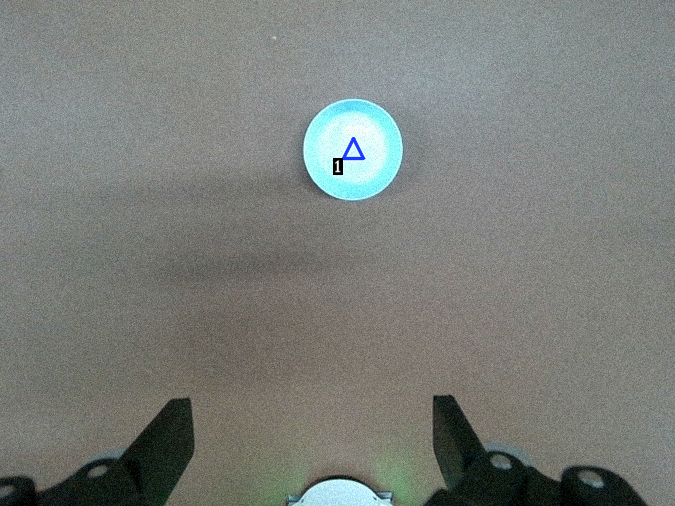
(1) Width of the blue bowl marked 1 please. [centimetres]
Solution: The estimated width of the blue bowl marked 1 is 12.5 centimeters.
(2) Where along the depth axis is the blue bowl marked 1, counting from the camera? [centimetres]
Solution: By my estimate, the blue bowl marked 1 is 52.4 centimeters from the camera.
